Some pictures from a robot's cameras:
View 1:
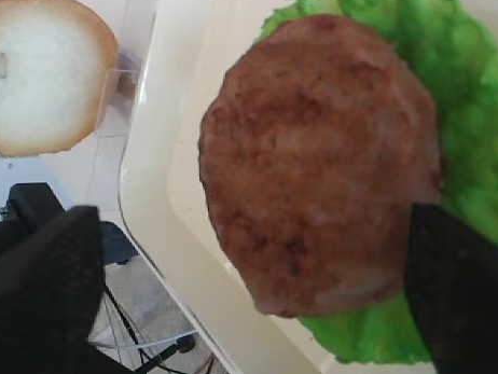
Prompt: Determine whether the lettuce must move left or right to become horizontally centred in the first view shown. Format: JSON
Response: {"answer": "left"}

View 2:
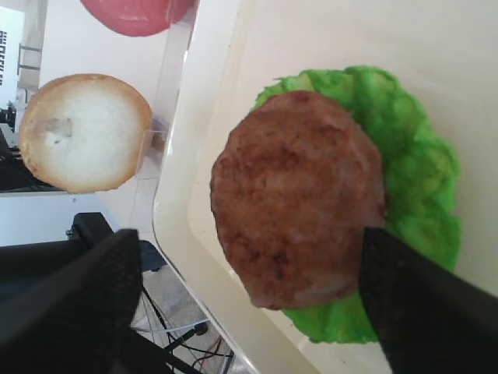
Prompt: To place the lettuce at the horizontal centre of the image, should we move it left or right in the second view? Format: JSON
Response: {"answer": "left"}

